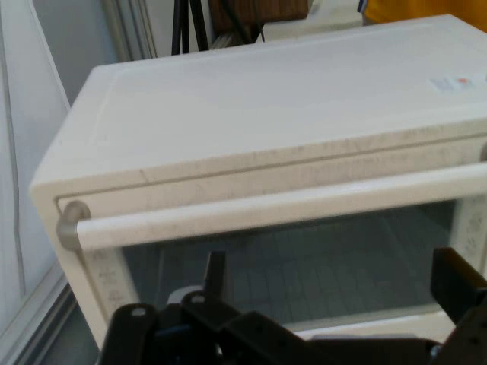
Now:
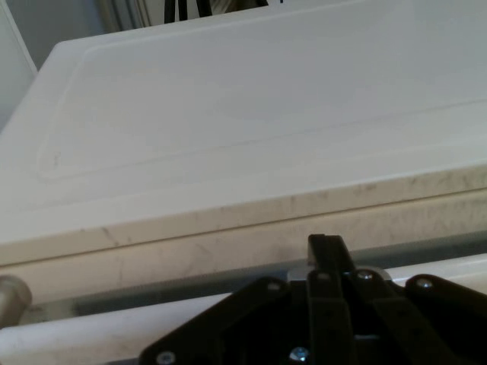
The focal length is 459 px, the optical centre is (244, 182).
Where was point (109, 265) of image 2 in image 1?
[141, 195]
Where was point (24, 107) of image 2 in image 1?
[77, 107]
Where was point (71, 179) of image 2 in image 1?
[117, 146]
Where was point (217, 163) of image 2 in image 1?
[210, 136]
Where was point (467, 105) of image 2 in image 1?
[369, 106]
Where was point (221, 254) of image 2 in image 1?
[210, 191]
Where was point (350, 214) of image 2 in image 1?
[290, 166]
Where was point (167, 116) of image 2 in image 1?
[178, 112]
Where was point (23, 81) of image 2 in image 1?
[54, 100]
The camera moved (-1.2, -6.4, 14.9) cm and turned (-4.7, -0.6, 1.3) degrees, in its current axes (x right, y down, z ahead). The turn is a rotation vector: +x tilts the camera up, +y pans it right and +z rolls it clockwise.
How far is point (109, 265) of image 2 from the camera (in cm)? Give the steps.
Match in image 1: (141, 195)
Lens distortion: small
Corrected for the turn = (141, 195) rotated by (4.7, 0.6, -1.3) degrees = (146, 160)
Parallax in y = 160 - 265 = -105 px
Pixels from centre = 160 - 182 = -22 px
Depth = (focal length * move down - pixels from centre * move ahead) / parallax = (459 * (-6.4) - (-22) * 14.9) / (-105) = (-2937.6 - (-327.8)) / (-105) = -2609.8 / (-105) = 24.9 cm
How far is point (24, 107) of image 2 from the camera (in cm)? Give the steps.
Match in image 1: (77, 107)
Lens distortion: small
Corrected for the turn = (77, 107) rotated by (4.7, 0.6, -1.3) degrees = (78, 72)
Parallax in x = 78 - 24 = 54 px
Pixels from centre = 78 - 244 = -166 px
Depth = (focal length * move right - pixels from centre * move ahead) / parallax = (459 * (-1.2) - (-166) * 14.9) / 54 = (-550.8 - (-2473.4)) / 54 = 1922.6 / 54 = 35.6 cm
